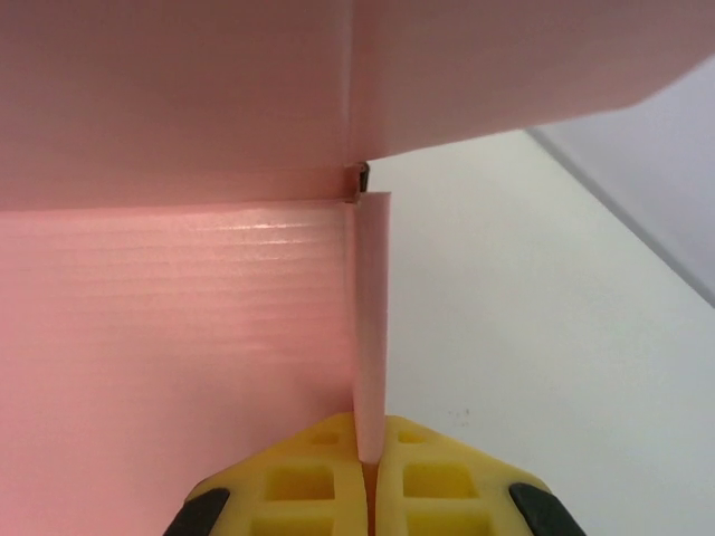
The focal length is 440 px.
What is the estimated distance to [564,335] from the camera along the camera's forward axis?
1.154ft

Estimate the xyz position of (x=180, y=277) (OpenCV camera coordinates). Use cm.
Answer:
(-4.5, 0.2, 10.9)

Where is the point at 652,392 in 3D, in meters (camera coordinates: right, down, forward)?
(0.253, 0.108, 0.373)

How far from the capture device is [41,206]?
0.106 metres

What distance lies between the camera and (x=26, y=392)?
0.369 ft

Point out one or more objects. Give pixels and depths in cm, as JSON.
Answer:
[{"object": "paper box", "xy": [168, 336], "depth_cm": 11.1}]

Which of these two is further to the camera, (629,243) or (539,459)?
(629,243)

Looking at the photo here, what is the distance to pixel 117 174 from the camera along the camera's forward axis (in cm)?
10.3

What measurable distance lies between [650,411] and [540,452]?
131 millimetres

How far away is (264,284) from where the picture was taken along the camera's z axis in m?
0.110

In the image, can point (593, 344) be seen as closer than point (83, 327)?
No

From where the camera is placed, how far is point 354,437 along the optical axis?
0.081m

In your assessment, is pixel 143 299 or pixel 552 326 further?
pixel 552 326

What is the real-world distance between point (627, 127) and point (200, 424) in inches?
16.22

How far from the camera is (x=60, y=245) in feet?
0.350

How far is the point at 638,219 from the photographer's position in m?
0.429

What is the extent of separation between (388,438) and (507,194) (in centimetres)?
33.4

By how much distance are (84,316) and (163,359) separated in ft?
0.073
